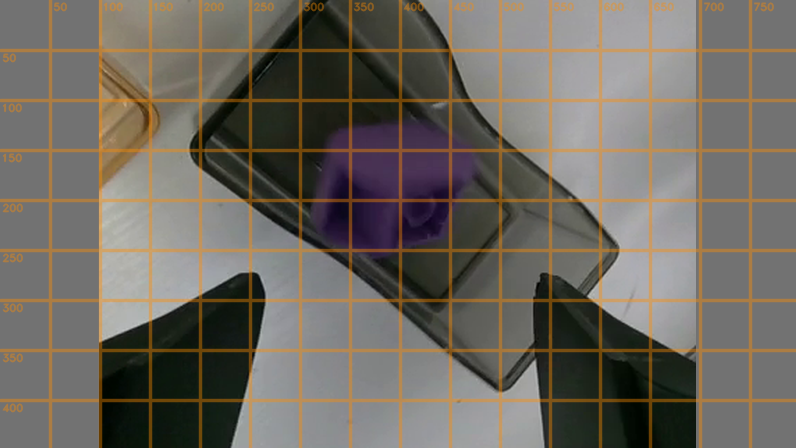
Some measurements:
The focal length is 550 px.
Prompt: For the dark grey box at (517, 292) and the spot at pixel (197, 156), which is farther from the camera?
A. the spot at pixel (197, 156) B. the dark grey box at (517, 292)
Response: B

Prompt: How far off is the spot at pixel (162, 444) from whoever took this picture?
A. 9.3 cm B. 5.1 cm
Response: A

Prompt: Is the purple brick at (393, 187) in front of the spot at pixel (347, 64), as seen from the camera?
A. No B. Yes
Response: B

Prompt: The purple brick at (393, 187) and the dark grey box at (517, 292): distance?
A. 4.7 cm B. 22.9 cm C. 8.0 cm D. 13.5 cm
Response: D

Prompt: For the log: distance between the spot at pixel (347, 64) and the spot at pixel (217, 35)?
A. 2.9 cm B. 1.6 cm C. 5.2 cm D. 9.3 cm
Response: C

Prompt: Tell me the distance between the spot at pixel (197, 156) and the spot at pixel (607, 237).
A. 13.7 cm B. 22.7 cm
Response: B

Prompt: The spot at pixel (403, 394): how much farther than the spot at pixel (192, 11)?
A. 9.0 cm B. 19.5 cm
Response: A

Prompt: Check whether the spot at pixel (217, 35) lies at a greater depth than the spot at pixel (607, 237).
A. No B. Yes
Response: A

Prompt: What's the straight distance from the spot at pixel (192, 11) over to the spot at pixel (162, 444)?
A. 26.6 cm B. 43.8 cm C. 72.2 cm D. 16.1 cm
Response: D

